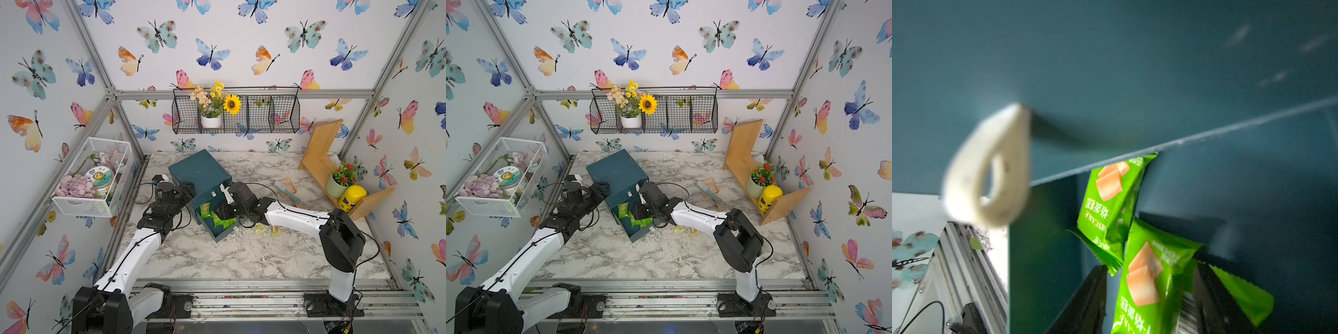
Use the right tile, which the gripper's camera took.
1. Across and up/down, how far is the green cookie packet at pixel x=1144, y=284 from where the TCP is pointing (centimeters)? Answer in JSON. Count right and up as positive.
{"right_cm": -0.1, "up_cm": -0.5}
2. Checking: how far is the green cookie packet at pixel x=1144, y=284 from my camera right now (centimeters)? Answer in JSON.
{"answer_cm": 9.8}
